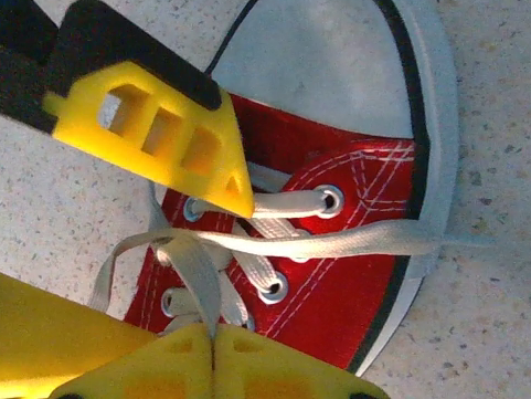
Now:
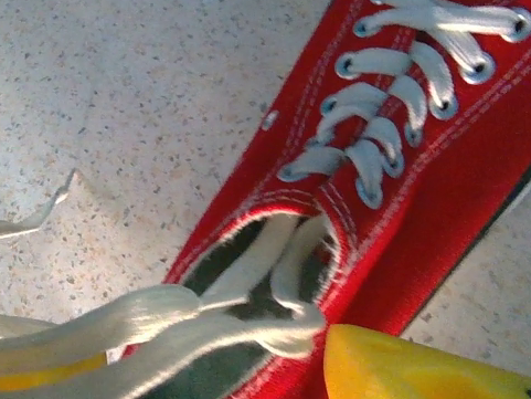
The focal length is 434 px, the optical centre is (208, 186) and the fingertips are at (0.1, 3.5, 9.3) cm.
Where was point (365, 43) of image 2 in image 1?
[193, 226]
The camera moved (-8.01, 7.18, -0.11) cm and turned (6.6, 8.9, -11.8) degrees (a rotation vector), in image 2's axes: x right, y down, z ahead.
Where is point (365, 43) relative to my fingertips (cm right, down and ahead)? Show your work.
Match in image 1: (193, 226)
Lens distortion: small
Without the rotation = (193, 226) rotated by (-6.6, -8.9, 11.8) degrees = (111, 267)
Disparity in x = 111 − 365 = -254 px
Pixels from centre = 111 − 208 = -97 px
Depth = (focal length × move right − pixels from centre × move ahead) / disparity = (434 × (-8.01) − (-97) × (-0.11)) / (-254) = (-3476.34 − 10.67) / (-254) = -3487.01 / (-254) = 13.7 cm
Right of the camera = (x − centre x) × depth / focal length = (365 − 208) × 13.7 / 434 = 5.0 cm
Down from the camera = (y − centre y) × depth / focal length = (43 − 186) × 13.7 / 434 = -4.5 cm
Offset = (right, down, depth) − fingertips = (5.0, -4.5, 13.7) − (0.1, 3.5, 9.3) = (4.9, -8.0, 4.4) cm
Would the fingertips close on that exact spot? no
